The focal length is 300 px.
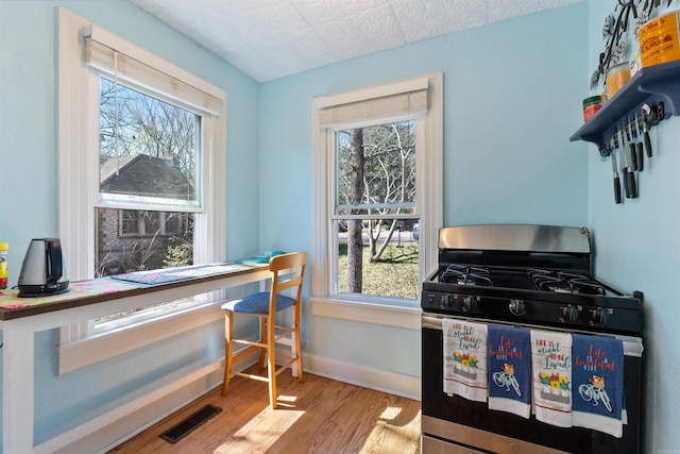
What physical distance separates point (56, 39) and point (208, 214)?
1.20 metres

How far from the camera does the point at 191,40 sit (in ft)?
6.84

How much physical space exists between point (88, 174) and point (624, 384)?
2498 mm

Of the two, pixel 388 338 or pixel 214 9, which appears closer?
pixel 214 9

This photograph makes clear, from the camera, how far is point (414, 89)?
6.70 feet

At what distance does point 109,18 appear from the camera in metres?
1.64

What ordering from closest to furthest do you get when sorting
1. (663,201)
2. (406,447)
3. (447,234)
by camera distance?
(663,201) < (406,447) < (447,234)

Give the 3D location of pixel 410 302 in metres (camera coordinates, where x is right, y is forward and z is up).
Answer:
(0.51, 2.17, -0.54)

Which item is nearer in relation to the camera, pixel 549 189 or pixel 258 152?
pixel 549 189

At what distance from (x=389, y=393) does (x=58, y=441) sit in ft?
5.92

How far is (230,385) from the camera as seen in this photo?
224 centimetres

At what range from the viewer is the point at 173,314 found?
77.5 inches

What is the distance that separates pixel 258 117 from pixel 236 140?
1.19ft

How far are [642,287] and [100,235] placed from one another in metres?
2.48

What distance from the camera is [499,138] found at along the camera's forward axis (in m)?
1.88

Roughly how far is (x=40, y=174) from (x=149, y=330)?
96 centimetres

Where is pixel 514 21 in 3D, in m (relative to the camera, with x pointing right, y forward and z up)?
(1.06, 1.84, 1.24)

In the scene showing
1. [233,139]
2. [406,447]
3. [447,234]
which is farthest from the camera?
[233,139]

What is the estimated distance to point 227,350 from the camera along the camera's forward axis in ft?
6.89

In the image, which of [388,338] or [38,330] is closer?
[38,330]

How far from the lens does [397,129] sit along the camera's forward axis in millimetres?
2229

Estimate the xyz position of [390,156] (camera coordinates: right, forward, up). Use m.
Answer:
(0.38, 2.26, 0.52)

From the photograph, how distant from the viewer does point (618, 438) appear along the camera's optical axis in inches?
42.2
